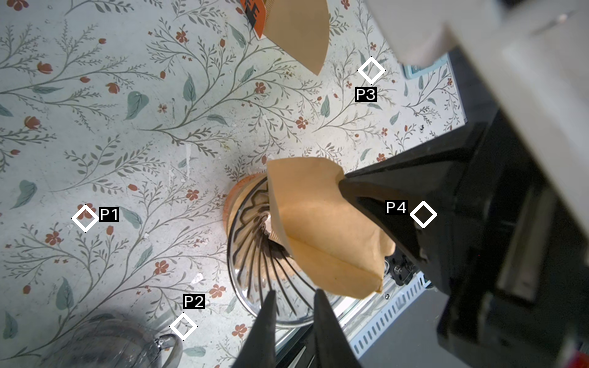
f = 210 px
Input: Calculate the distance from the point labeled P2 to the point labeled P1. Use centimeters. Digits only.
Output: 16.2
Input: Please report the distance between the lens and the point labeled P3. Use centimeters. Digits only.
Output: 36.4
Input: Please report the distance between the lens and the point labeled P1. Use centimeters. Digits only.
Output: 22.3
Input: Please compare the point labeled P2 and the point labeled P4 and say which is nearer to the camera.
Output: point labeled P4
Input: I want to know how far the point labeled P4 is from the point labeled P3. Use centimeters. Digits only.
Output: 35.2
